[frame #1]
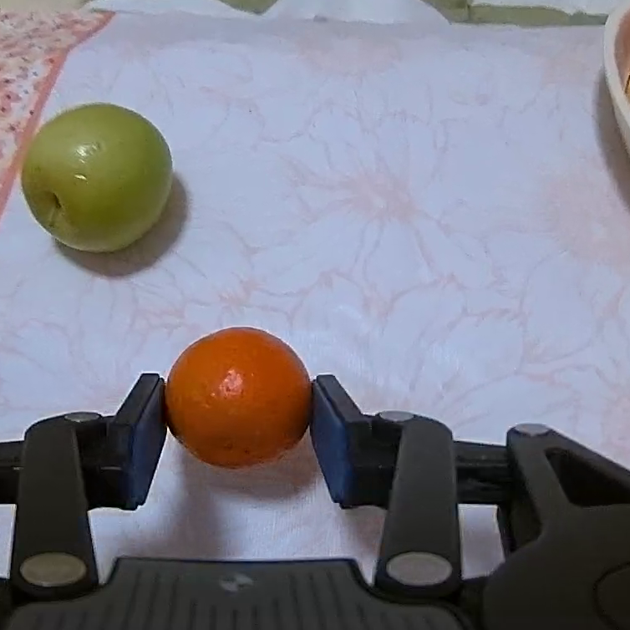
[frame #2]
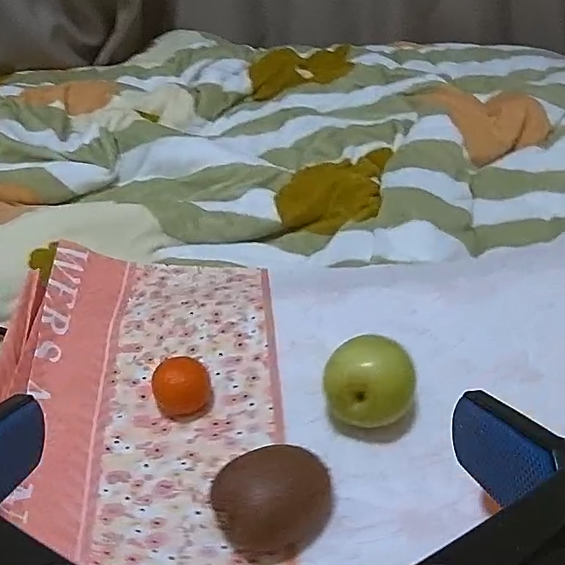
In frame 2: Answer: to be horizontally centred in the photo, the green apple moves left.
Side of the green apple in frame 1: left.
